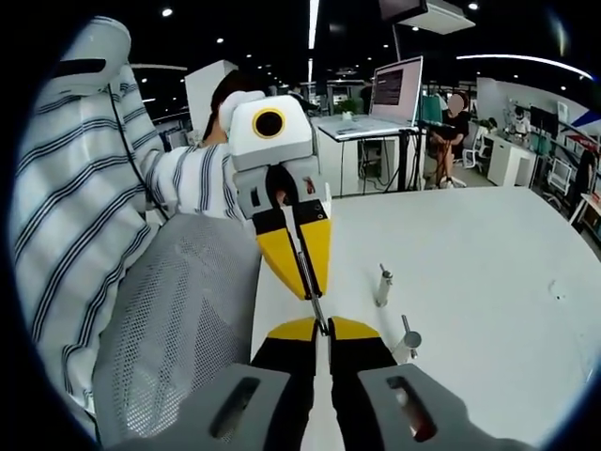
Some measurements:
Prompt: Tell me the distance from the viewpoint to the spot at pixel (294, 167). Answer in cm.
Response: 17.7 centimetres

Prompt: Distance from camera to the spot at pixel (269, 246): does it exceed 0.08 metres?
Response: Yes

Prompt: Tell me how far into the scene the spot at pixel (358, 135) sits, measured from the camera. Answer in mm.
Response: 488 millimetres

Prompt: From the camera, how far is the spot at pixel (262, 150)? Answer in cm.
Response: 16.1 centimetres

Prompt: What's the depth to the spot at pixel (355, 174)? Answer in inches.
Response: 79.0 inches

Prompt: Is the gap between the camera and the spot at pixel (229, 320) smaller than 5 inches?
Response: No

